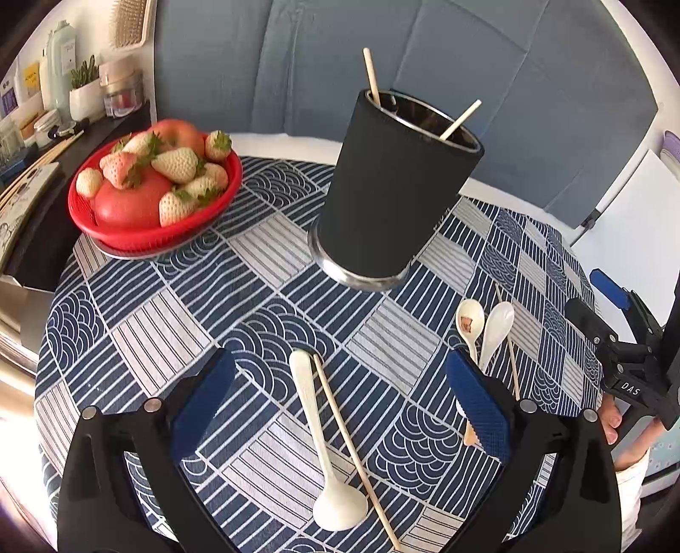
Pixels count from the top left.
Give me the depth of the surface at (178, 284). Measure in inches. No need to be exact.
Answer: 8in
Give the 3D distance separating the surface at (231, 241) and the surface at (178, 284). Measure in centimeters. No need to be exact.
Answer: 7cm
